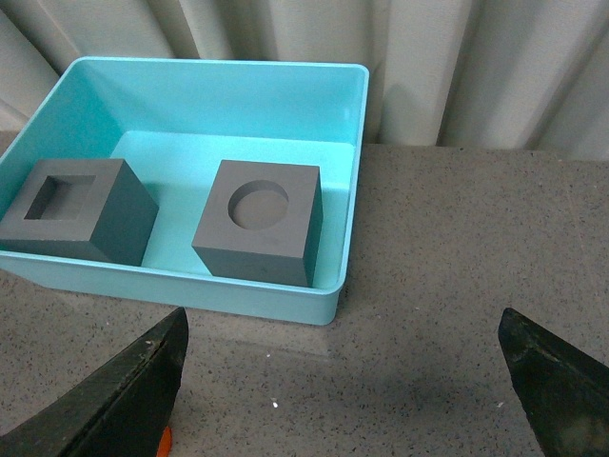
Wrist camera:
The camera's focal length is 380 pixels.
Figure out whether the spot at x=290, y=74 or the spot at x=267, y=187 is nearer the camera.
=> The spot at x=267, y=187
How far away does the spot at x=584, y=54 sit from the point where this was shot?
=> 351 millimetres
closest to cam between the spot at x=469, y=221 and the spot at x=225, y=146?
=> The spot at x=469, y=221
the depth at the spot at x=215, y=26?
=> 362 millimetres
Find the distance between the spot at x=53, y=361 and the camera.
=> 339 millimetres
